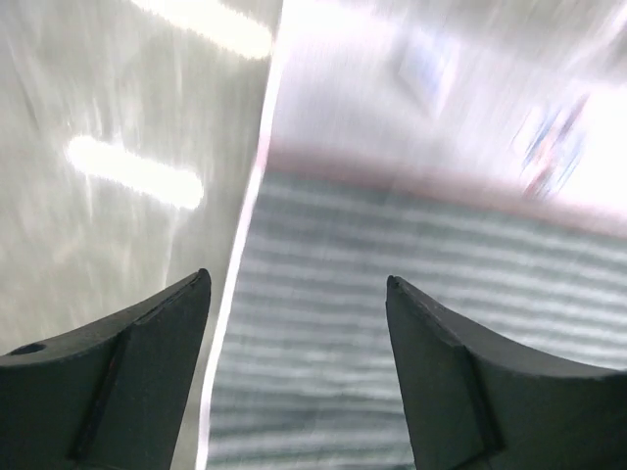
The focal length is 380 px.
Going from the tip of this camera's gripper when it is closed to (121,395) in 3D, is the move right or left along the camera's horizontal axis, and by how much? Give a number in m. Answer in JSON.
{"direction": "left", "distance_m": 0.036}

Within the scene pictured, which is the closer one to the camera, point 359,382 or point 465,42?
point 465,42

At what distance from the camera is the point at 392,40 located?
20.3 centimetres

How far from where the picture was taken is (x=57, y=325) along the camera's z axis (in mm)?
240

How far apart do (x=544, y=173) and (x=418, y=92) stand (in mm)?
103

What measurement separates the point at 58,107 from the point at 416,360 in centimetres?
20.7

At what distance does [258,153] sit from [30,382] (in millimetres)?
173

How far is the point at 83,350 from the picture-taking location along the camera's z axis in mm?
74

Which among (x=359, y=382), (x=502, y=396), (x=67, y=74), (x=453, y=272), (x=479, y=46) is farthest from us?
(x=359, y=382)

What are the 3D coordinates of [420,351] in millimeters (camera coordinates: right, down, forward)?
(30, 31, 105)

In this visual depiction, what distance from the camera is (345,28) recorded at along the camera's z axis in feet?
0.648

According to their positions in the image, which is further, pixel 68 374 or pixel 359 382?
pixel 359 382

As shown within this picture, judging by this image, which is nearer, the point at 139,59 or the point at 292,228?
the point at 139,59

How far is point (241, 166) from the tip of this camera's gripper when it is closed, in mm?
95

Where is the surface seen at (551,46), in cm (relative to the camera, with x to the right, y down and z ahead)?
(13.5, -10.8, 21.5)

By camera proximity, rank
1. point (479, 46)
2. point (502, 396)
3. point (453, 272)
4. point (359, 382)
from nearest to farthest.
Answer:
point (502, 396)
point (479, 46)
point (453, 272)
point (359, 382)

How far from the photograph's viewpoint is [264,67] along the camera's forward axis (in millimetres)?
199

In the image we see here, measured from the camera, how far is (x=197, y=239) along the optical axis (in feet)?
0.756

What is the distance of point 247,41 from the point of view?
19.4 centimetres

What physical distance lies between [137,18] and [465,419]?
0.697 feet

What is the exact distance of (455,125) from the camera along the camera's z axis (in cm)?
22.5

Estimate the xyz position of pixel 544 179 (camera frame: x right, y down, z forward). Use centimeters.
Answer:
(15.0, -3.7, 24.6)

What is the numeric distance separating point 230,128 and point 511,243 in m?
0.199

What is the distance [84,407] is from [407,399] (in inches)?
3.53

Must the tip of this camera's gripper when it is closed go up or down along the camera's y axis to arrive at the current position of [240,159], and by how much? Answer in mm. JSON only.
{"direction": "up", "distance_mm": 62}

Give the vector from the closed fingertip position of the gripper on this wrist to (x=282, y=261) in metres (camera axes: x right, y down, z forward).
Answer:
(-0.013, -0.002, 0.094)

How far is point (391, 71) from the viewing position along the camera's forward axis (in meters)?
0.209
